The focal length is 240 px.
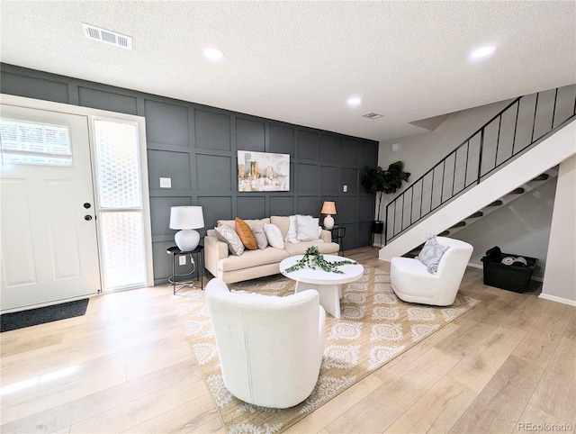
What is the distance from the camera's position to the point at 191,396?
1.55 meters

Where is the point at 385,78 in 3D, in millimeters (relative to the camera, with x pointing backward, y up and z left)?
(-2598, 1499, -1060)

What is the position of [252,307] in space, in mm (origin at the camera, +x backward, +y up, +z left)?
(-1180, -446, 175)

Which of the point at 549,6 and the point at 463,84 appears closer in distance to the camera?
the point at 549,6

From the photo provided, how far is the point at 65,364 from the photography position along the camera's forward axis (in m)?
1.83

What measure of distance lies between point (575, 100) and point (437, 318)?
3.42 m

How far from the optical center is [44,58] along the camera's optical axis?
227cm

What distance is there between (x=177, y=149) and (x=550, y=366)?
4384mm

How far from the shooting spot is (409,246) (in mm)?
4324

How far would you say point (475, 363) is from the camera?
1.85 meters

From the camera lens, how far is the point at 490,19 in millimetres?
1695

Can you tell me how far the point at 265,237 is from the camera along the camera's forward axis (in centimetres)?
366

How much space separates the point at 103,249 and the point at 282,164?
2.94 metres

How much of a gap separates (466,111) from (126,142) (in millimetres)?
5668

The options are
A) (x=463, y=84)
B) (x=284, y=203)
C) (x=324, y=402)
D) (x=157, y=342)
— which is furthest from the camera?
(x=284, y=203)

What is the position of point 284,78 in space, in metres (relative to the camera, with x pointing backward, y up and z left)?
(-2.62, 1.51, 0.03)

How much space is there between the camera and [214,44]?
6.57ft

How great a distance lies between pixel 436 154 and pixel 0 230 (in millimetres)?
6640

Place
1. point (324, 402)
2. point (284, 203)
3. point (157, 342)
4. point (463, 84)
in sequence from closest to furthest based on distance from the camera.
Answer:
point (324, 402) → point (157, 342) → point (463, 84) → point (284, 203)

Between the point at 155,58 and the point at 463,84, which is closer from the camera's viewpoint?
the point at 155,58

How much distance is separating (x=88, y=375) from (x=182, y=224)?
166cm

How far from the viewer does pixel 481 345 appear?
2.07 metres

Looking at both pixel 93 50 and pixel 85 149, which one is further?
pixel 85 149
